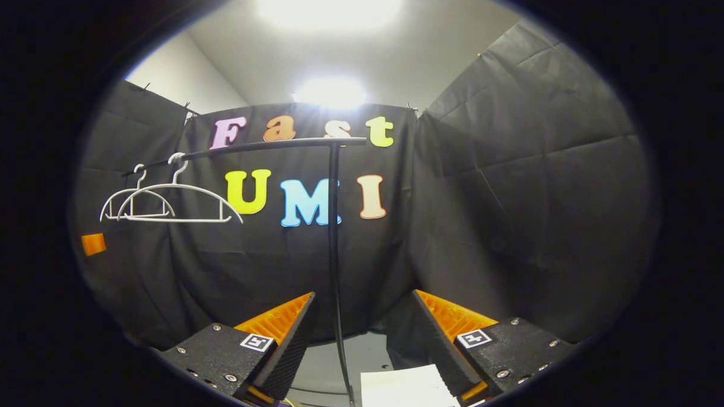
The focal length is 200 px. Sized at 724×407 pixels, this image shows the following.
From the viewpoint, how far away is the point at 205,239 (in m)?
0.916

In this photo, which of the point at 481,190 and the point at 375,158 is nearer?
the point at 481,190

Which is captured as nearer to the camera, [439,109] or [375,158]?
[439,109]

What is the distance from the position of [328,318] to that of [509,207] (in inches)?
51.41

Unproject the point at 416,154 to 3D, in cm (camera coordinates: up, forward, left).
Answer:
(37.9, 123.8, -37.1)

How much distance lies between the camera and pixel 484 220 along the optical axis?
0.640 meters

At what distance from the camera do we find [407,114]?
1365mm

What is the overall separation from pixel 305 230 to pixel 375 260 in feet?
1.677

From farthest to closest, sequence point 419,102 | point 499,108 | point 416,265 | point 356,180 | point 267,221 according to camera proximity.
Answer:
1. point 419,102
2. point 356,180
3. point 267,221
4. point 416,265
5. point 499,108

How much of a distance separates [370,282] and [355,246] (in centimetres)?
32.0

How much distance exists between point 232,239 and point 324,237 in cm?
60.7

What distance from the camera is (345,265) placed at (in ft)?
3.855

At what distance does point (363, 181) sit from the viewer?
1.238m

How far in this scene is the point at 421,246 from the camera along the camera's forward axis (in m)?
0.964

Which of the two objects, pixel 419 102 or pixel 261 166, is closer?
pixel 261 166

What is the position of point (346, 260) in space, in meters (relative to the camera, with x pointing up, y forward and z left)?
(-0.410, 1.177, 0.100)

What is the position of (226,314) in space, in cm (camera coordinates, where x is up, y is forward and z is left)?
(-84.8, 83.7, 92.3)

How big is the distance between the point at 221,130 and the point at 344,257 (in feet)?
4.713

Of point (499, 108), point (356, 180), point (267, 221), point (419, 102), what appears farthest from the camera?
point (419, 102)

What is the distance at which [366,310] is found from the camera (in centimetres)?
124.4

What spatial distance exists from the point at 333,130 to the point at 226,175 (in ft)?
2.800

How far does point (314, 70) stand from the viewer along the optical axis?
7.152ft

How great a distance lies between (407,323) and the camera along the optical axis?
1.032 metres
